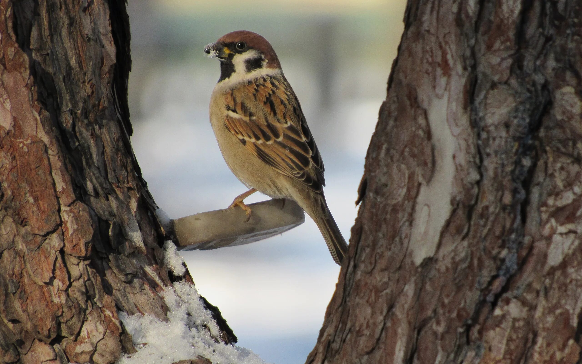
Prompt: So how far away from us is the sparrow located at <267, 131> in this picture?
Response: Depth: 457 mm.

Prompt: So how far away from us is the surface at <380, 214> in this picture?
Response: Depth: 297 mm.

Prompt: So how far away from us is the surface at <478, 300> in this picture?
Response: Depth: 284 mm.

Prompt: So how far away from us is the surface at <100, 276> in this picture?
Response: Depth: 331 mm.

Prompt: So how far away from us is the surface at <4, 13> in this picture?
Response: Depth: 327 mm.

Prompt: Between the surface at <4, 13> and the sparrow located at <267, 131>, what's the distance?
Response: It's about 163 mm.

